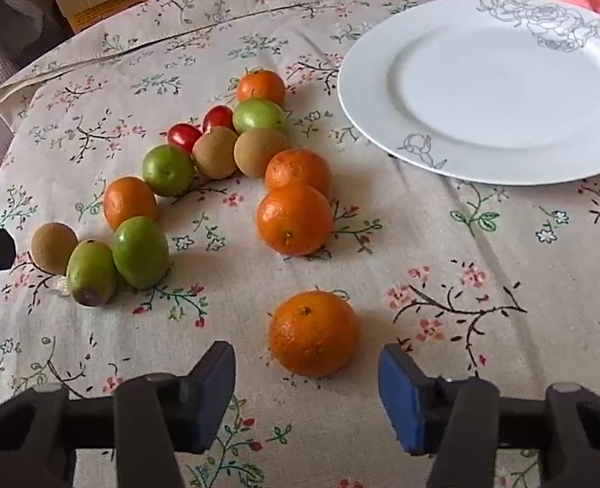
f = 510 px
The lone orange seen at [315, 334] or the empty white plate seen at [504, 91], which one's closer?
lone orange

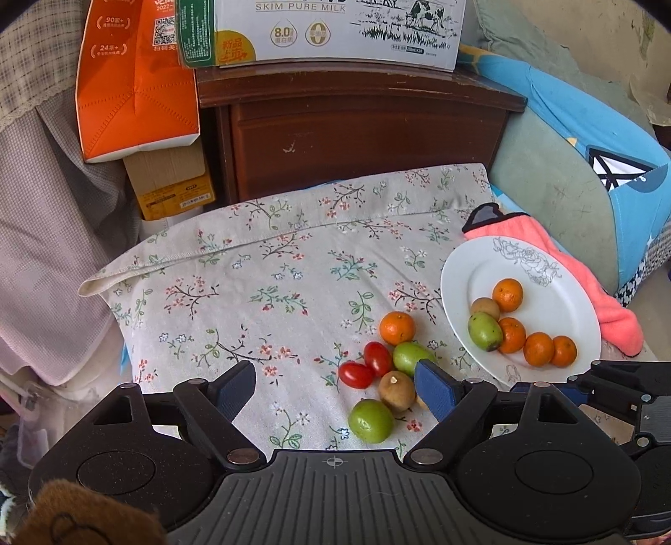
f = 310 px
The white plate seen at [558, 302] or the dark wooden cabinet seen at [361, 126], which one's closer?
white plate

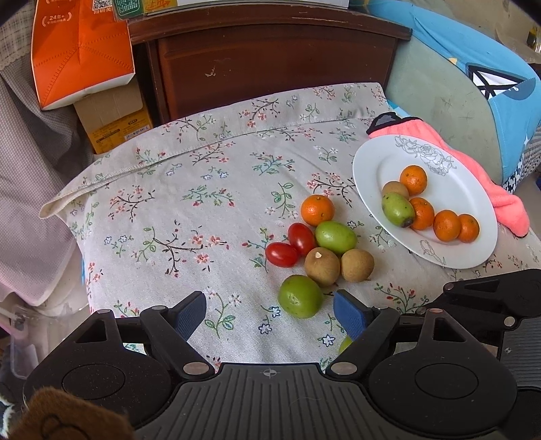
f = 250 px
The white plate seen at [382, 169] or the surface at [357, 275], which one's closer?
surface at [357, 275]

